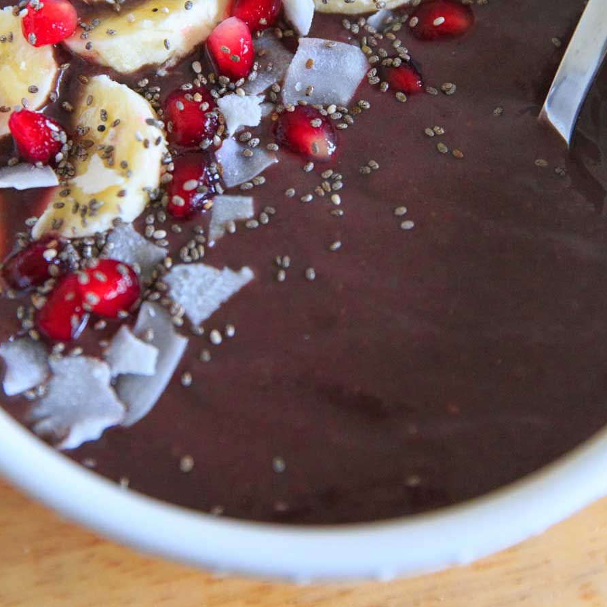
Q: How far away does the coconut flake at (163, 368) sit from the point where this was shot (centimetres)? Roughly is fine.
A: 27 centimetres
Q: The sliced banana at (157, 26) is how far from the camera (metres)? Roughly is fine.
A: 0.29 metres
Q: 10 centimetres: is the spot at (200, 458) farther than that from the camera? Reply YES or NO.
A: YES
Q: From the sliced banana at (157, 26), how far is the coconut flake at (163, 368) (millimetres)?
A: 61 millimetres
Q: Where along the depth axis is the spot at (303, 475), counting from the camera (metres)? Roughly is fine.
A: 0.26 metres
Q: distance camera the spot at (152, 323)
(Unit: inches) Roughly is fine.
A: 11 inches
